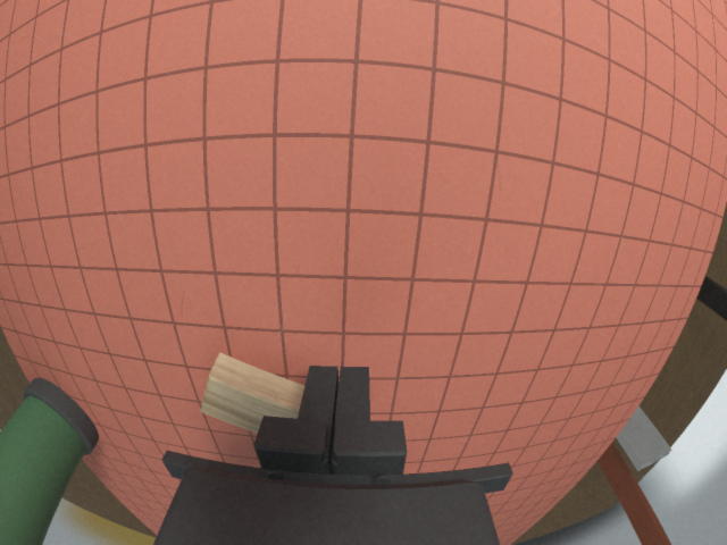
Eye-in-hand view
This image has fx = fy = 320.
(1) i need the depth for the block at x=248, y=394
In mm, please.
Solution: Its depth is about 151 mm.
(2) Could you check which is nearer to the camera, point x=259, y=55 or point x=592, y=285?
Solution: Point x=259, y=55 is nearer.
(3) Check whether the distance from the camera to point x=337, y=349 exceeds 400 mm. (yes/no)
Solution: No
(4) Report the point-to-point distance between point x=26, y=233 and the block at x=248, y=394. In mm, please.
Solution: They're about 183 mm apart.
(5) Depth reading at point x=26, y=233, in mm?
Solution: 125 mm from the camera.
